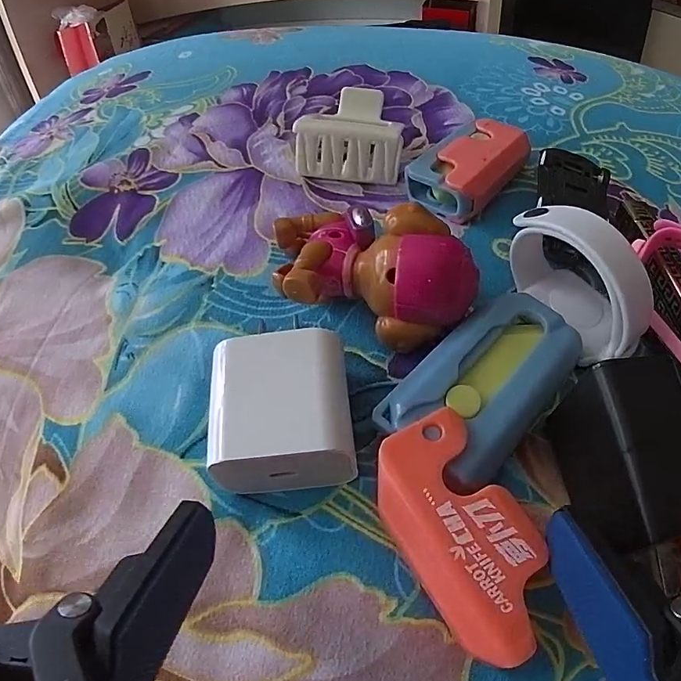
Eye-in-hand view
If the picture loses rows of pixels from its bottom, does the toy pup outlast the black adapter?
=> yes
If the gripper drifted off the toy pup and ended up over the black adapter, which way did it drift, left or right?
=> right
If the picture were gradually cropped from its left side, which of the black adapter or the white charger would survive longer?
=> the black adapter
